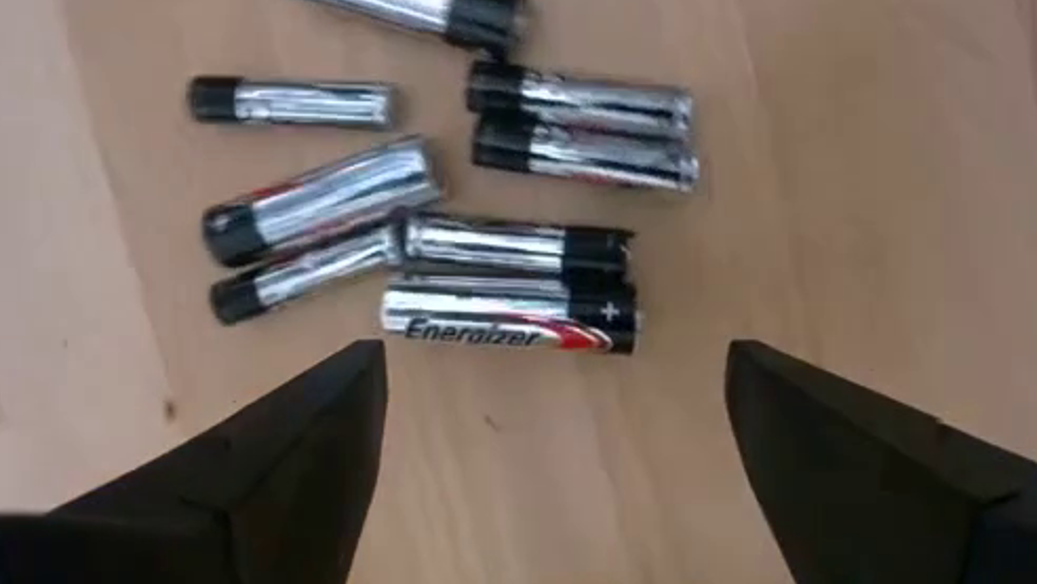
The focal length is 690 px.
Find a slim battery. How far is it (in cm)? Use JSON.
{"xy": [226, 98], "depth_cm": 13.6}
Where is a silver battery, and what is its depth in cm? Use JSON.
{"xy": [283, 281], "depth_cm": 13.8}
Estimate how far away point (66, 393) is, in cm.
15.9
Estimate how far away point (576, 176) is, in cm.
13.0
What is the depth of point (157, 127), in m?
0.147
